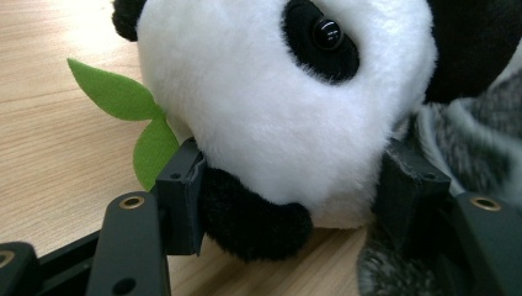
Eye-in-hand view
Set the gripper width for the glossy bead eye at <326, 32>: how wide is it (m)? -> about 0.011 m
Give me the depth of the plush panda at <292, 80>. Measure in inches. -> about 3.4 in
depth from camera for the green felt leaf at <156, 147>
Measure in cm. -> about 10.7 cm
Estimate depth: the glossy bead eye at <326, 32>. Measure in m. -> about 0.088 m
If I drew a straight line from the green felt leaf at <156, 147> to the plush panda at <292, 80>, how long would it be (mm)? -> about 60 mm
